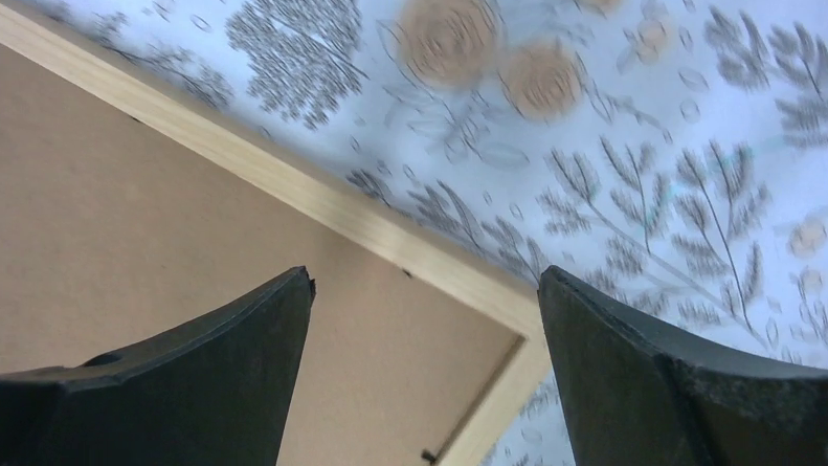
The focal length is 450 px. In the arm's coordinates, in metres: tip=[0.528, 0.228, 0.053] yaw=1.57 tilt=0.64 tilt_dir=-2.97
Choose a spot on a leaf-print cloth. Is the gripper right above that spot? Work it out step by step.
Leaf-print cloth: at (599, 114)
Spot straight below the gripper: (437, 239)
Error right in the image ≈ 0.062 m
Error up in the image ≈ 0.050 m
Image right, in the arm's axes = (cos(yaw), sin(yaw)) = (cos(1.57), sin(1.57)) = (0.001, 1.000)
Image up, in the arm's axes = (-sin(yaw), cos(yaw)) = (-1.000, 0.001)
Move = error right * image right + error up * image up = 0.062 * (0.001, 1.000) + 0.050 * (-1.000, 0.001) = (-0.050, 0.062) m
Target = tip + move = (0.528, 0.228) + (-0.050, 0.062) = (0.478, 0.290) m
Distance to move = sqrt((-0.050)^2 + 0.062^2) = 0.080 m
Lined up (within 0.02 m)? 0.080 >= 0.02, so no
